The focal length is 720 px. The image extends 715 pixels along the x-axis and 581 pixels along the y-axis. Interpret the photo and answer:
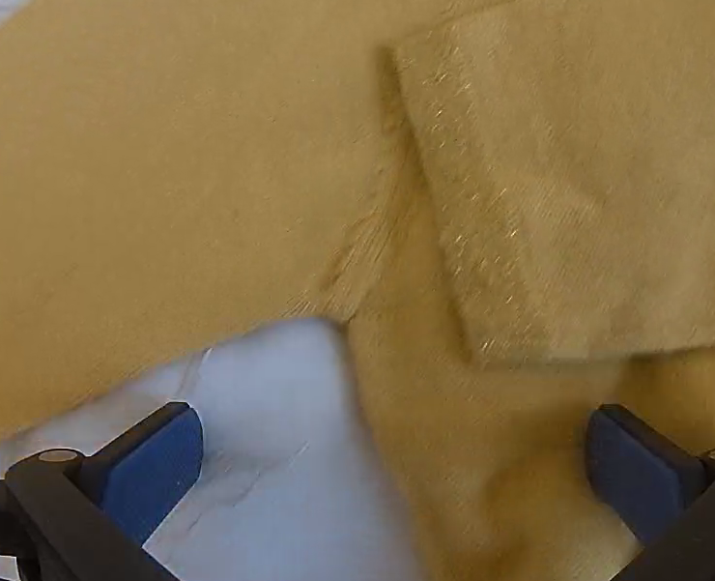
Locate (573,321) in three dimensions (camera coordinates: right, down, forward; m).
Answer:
(0.045, 0.007, 0.148)

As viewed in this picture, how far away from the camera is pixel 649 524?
0.349 feet

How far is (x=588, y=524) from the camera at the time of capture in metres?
0.137

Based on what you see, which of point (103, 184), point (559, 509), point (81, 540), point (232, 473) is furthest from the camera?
point (103, 184)

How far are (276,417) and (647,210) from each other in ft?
0.311

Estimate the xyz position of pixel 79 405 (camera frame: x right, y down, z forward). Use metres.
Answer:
(-0.071, 0.030, 0.173)

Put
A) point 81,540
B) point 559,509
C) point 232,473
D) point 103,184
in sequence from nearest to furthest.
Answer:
point 81,540 < point 559,509 < point 232,473 < point 103,184

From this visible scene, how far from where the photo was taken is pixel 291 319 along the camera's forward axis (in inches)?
6.61

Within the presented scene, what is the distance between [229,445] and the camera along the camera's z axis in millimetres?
162

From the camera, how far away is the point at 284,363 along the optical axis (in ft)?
0.542

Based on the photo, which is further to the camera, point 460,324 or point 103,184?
point 103,184

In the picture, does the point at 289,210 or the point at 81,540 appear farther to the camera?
the point at 289,210

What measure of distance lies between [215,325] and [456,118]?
0.247 feet

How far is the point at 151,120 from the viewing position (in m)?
0.190

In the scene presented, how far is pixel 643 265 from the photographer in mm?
146

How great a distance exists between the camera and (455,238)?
0.524ft

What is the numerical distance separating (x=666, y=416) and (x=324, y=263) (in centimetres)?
8.4

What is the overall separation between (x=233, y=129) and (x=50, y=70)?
75mm

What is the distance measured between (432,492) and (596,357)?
45mm

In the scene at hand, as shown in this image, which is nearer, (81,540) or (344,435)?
(81,540)

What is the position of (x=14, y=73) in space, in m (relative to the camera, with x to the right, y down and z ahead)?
(-0.115, -0.070, 0.212)

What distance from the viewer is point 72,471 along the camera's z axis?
10.0cm

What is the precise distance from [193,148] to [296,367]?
65 millimetres
